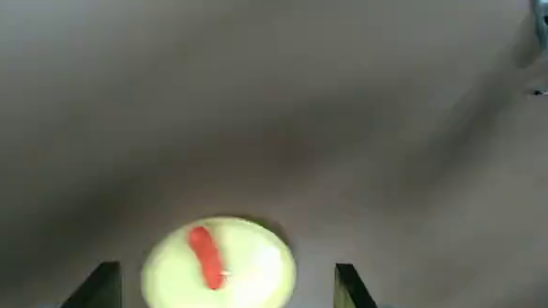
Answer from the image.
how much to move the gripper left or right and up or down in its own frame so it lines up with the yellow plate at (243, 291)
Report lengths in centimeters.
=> 0.5 centimeters left / 17.3 centimeters down.
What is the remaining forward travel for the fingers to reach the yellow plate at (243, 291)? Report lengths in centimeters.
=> 30.0 centimeters forward.
